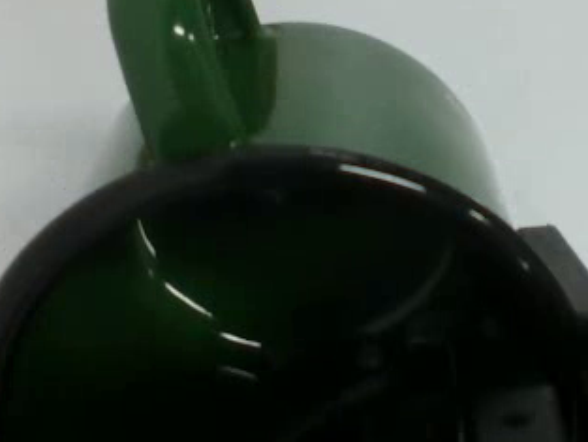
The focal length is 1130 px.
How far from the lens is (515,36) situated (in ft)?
1.037

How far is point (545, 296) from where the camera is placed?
152 millimetres

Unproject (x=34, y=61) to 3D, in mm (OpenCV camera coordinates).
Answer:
(-73, -45, 321)

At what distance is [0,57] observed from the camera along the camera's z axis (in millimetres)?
322

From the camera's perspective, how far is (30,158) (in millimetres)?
317

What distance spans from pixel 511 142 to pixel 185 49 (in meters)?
0.181

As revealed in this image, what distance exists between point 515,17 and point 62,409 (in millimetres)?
190

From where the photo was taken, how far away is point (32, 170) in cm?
31.7

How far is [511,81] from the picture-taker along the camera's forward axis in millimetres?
314

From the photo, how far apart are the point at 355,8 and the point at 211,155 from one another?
184 mm

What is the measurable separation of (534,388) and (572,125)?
19.6 centimetres

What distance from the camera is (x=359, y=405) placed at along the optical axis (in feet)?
0.446

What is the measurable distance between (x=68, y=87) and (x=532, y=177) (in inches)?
5.18

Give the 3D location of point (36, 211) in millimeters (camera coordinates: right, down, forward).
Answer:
(-70, -3, 315)

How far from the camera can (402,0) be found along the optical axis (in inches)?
12.56

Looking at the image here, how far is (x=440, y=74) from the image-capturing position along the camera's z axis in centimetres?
31.6

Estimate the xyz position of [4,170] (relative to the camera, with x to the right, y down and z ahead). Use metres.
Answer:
(-0.080, -0.014, 0.317)
